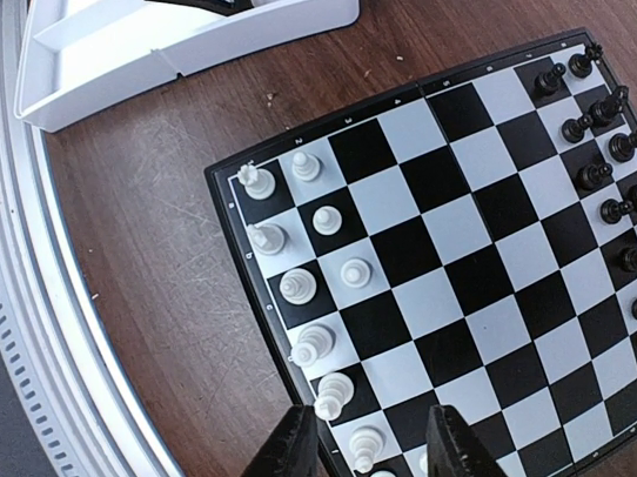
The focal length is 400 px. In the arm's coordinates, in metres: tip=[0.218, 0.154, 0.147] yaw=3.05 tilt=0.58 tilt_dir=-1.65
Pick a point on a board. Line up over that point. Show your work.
Board: pixel (476, 274)
Where the gripper would land: (372, 350)
Gap right in the picture ~ 0.060 m
Gap up in the picture ~ 0.041 m
Picture right, in the arm's axes = (cos(yaw), sin(yaw)) = (cos(3.05), sin(3.05)) = (-0.996, 0.091)
Picture up, in the arm's axes = (-sin(yaw), cos(yaw)) = (-0.091, -0.996)
Move = gap right * picture right + gap up * picture up = 0.060 * (-0.996, 0.091) + 0.041 * (-0.091, -0.996) = (-0.063, -0.035) m
Goal = tip + move = (0.218, 0.154) + (-0.063, -0.035) = (0.155, 0.119) m
Distance to move = sqrt((-0.063)**2 + (-0.035)**2) = 0.072 m
Already lined up (within 0.02 m)? 0.072 >= 0.02, so no
